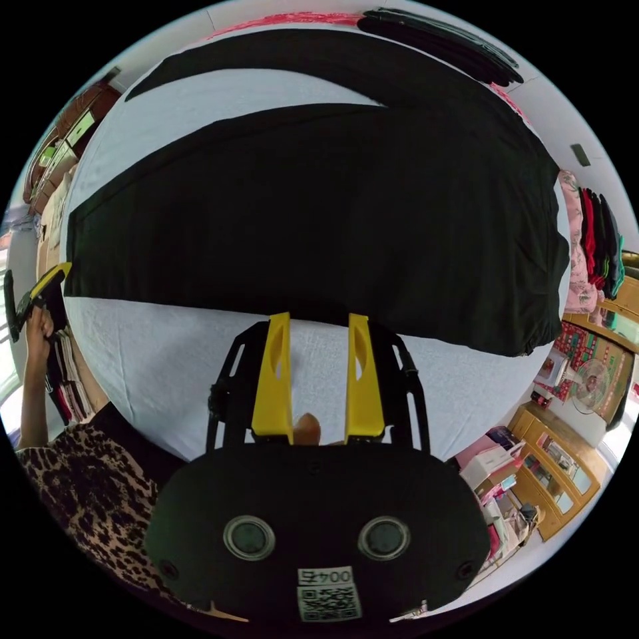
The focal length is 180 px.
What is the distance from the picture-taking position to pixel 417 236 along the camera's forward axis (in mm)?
239

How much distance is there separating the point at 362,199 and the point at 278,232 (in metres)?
0.130

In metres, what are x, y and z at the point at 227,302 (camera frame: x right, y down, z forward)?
(-0.141, -0.035, 0.266)

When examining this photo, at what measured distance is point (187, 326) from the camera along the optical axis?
0.276 meters

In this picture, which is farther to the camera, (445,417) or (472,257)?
(445,417)

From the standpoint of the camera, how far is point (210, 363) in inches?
11.56

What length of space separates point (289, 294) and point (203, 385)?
244mm

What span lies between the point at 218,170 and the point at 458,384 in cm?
61.4

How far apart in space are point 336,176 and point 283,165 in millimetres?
79

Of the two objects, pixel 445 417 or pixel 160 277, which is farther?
pixel 445 417

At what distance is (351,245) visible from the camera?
0.805 ft

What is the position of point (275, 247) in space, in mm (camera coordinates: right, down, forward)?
(-60, -110, 245)

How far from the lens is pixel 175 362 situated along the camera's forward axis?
0.956 feet

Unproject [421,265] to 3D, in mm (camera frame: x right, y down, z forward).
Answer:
(159, -92, 251)

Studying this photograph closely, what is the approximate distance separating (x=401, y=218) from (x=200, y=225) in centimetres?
30.8

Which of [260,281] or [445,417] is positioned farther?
[445,417]

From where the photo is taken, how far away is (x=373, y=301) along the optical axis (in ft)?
0.879

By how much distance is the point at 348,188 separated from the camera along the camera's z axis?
0.725 feet

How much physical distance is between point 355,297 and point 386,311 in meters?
0.054

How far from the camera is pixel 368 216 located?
23.3 centimetres

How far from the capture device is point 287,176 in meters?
0.215
